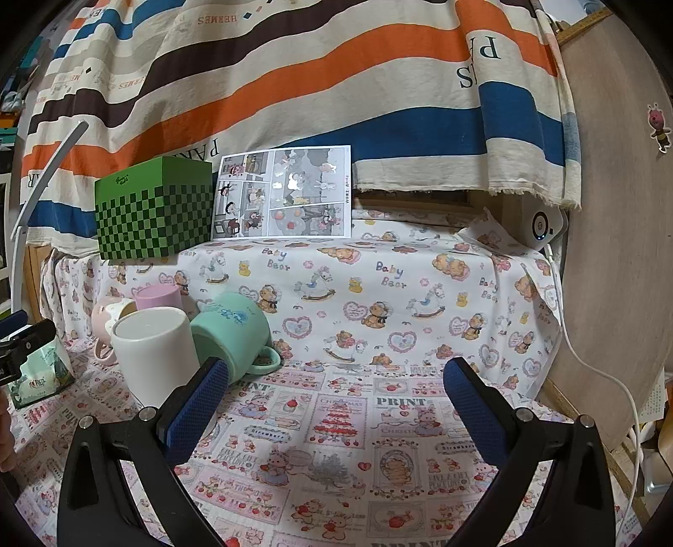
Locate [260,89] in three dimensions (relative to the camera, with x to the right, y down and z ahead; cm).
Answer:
(-12.7, -32.5, 33.0)

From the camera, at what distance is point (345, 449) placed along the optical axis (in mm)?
189

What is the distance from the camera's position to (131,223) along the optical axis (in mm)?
267

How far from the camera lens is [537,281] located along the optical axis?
9.99 inches

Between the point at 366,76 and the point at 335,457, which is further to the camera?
the point at 366,76

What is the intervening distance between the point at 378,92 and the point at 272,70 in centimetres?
18.9

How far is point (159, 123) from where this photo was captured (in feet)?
0.979

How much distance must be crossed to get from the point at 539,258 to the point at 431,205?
0.194 meters

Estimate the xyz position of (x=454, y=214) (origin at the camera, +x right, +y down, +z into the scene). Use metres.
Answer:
(0.197, -0.115, 0.388)

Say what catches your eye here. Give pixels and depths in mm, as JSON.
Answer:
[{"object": "mint cup", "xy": [231, 333], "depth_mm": 250}, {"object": "cloth-covered table", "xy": [379, 421], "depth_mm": 223}]

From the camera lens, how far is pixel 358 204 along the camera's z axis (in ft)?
1.262

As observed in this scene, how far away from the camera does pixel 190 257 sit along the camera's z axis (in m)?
0.297

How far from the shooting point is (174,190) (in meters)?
0.275

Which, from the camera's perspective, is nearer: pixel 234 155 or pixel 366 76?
pixel 366 76

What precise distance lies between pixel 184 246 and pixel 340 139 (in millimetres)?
290

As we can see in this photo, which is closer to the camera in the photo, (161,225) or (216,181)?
(161,225)

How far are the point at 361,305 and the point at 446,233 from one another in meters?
0.184

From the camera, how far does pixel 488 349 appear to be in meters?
0.286
